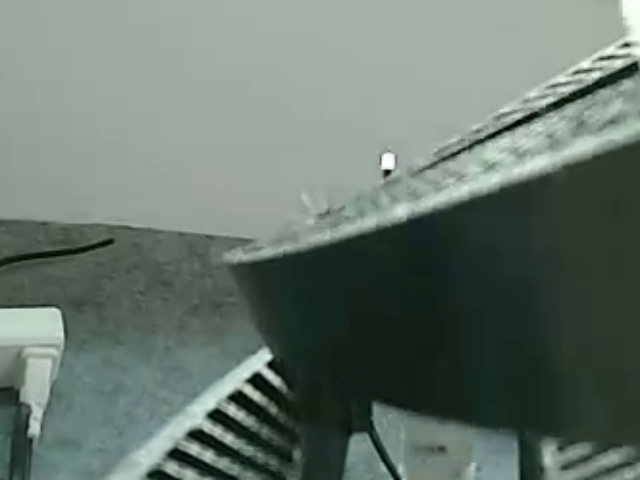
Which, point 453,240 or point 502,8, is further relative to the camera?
point 502,8

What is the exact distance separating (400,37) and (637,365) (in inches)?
18.15

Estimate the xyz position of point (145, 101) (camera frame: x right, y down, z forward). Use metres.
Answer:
(-0.092, -0.074, 0.478)

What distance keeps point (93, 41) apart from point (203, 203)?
0.12m

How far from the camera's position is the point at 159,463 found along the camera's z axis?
9.5 centimetres

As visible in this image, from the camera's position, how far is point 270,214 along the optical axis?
54.6 cm

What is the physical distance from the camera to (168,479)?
0.09 meters

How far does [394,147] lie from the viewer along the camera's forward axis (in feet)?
1.80

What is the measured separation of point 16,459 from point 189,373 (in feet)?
0.36

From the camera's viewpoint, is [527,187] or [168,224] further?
[168,224]

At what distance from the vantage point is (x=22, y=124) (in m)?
0.46

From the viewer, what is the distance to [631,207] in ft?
0.19

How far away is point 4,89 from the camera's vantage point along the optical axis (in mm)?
451

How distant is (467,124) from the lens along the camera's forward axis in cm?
55.6

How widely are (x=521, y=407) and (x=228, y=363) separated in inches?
16.48

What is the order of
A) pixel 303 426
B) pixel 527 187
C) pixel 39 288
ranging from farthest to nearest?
pixel 39 288
pixel 303 426
pixel 527 187

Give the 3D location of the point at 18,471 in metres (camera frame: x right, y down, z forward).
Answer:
(-0.116, 0.090, 0.368)

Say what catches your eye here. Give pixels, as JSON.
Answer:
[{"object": "white plug", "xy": [438, 479]}]
